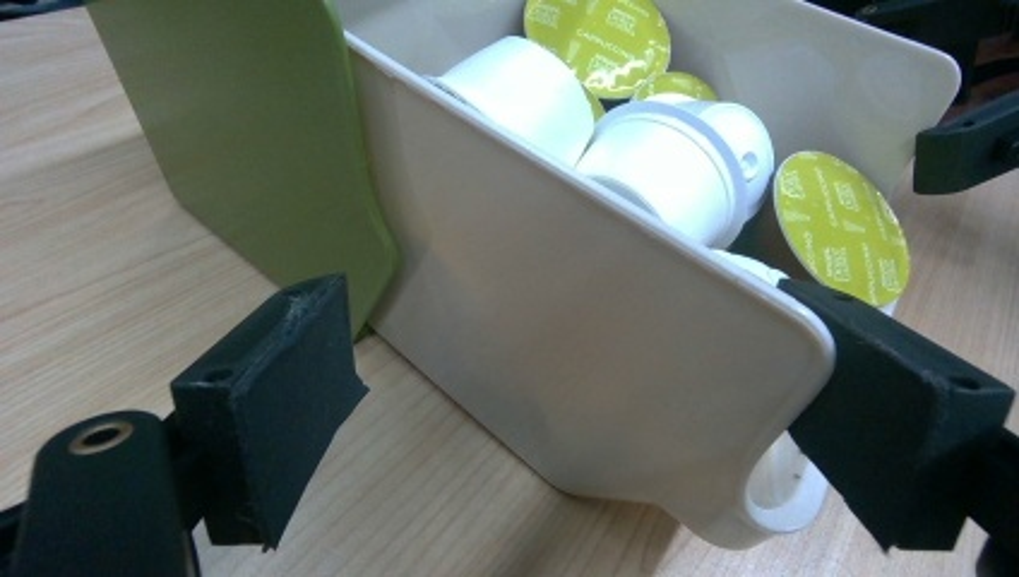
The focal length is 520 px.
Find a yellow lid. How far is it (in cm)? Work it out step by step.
Location: (837, 219)
Endpoints: (779, 167), (902, 289)
Size in pixels = √((902 - 779)² + (289 - 167)²) = 173 px
Physical size ≈ 5.2 cm
Distance from the camera = focal length × physical size / size in pixels = 520 × 5.2 / 173 = 15.6 cm
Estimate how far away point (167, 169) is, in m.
0.215
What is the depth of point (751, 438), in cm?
8.3
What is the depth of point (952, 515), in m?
0.064
